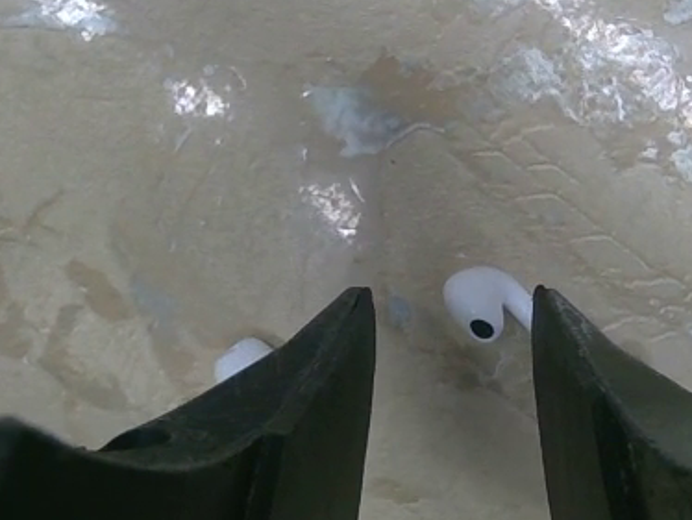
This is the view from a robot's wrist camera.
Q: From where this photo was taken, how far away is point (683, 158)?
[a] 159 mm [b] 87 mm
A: [a] 159 mm
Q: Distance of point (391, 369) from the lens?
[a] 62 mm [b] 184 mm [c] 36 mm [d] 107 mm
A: [b] 184 mm
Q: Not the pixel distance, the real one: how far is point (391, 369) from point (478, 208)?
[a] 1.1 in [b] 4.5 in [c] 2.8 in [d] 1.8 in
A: [d] 1.8 in
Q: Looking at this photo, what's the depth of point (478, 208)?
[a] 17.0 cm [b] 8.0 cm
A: [a] 17.0 cm
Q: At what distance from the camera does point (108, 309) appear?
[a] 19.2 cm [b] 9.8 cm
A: [a] 19.2 cm
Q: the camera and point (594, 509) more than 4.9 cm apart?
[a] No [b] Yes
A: [b] Yes
